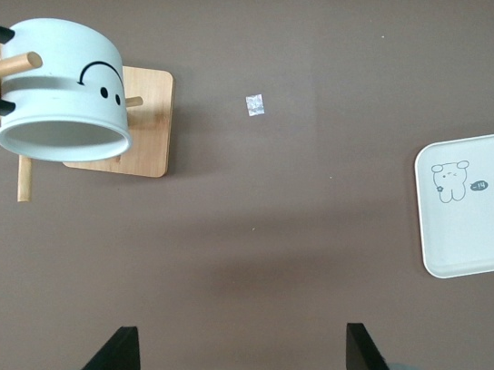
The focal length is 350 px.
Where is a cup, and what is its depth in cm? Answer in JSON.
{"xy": [65, 97], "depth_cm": 25.1}
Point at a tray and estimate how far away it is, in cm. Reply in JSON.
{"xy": [491, 206], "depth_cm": 55.9}
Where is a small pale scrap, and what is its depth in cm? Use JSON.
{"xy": [256, 105], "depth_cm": 54.1}
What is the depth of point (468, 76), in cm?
53.5
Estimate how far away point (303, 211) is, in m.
0.561
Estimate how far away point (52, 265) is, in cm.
57.1
